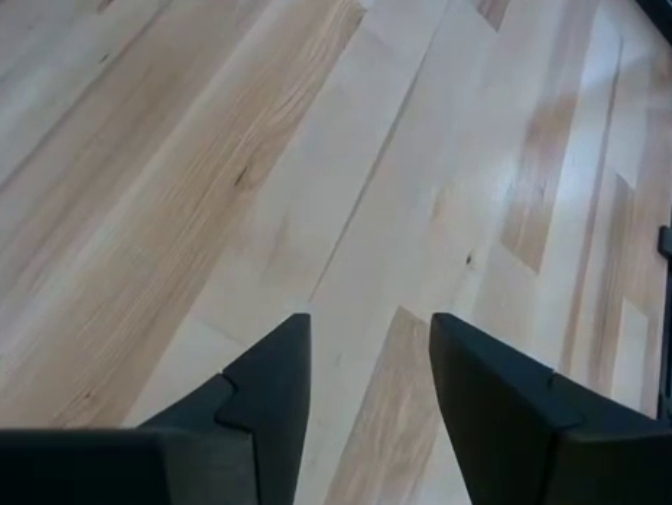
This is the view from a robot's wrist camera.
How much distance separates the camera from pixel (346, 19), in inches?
around 10.3 inches

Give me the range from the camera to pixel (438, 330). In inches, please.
around 4.0 inches

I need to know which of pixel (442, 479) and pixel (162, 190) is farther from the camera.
pixel (442, 479)

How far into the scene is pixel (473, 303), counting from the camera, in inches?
around 10.3 inches

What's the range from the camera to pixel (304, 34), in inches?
around 9.6 inches

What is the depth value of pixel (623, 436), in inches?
around 2.1 inches

